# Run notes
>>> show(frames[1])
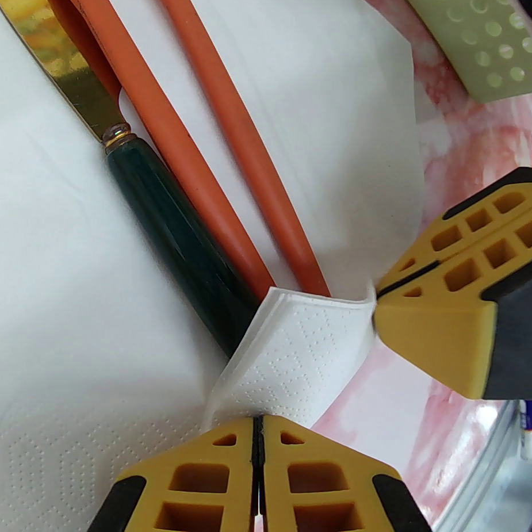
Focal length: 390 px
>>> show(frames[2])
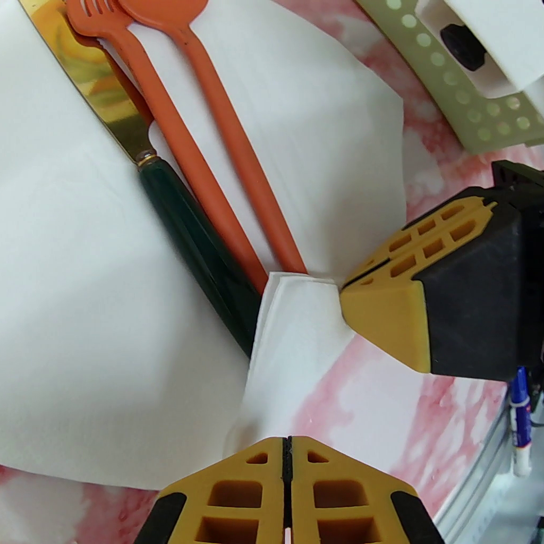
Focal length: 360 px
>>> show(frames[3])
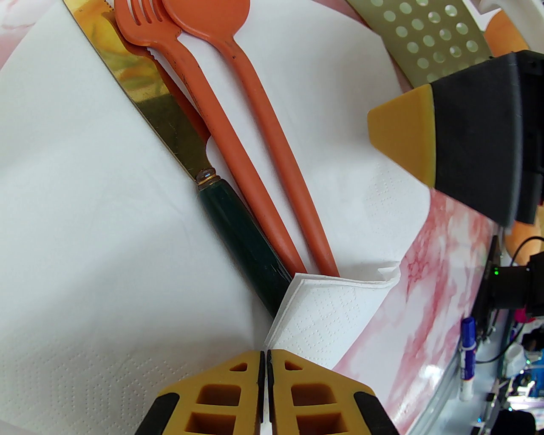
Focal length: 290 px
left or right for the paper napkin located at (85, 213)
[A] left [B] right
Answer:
[A]
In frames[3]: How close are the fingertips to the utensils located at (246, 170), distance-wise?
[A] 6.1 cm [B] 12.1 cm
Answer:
[A]
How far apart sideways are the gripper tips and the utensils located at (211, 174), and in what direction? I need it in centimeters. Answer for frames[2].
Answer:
left 1.6 cm
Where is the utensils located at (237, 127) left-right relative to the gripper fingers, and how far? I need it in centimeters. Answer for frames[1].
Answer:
right 0.2 cm
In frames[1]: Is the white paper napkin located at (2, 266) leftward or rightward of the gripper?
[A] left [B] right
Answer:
[A]
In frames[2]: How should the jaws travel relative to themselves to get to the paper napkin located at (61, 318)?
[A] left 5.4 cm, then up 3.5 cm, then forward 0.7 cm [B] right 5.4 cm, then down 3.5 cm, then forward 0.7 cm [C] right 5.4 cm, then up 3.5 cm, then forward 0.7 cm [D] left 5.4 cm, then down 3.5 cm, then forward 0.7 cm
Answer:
[A]
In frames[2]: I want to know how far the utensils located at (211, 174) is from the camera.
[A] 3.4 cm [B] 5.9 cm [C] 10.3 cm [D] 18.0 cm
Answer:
[C]
